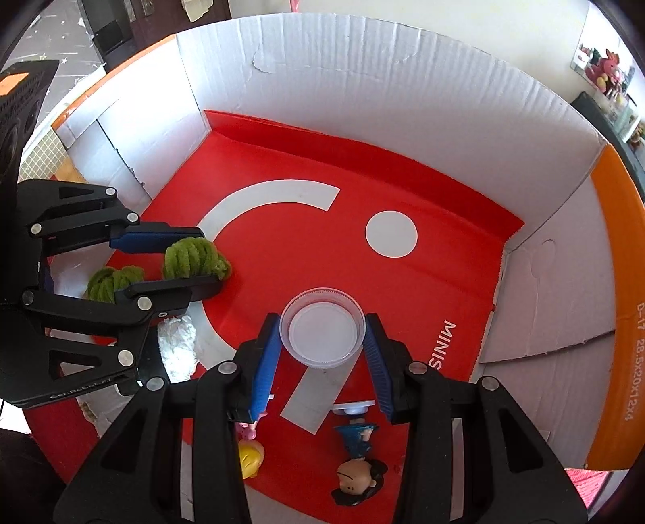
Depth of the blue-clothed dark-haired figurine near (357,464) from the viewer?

The distance between the lens and the blue-clothed dark-haired figurine near (357,464) is 7.8 cm.

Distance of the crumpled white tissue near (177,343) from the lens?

The camera sees the crumpled white tissue near (177,343) at a depth of 10.3 cm.

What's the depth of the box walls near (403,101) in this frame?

The box walls near (403,101) has a depth from the camera of 10.7 cm.

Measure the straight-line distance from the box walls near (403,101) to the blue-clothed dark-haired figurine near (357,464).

The Euclidean distance from the box walls near (403,101) to the blue-clothed dark-haired figurine near (357,464) measures 17.5 cm.

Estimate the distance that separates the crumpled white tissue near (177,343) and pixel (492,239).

A straight line from the crumpled white tissue near (177,343) to pixel (492,239) would be 19.6 cm long.

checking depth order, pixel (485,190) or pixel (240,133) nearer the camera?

In this photo, of pixel (485,190) and pixel (240,133), the one closer to the camera is pixel (485,190).

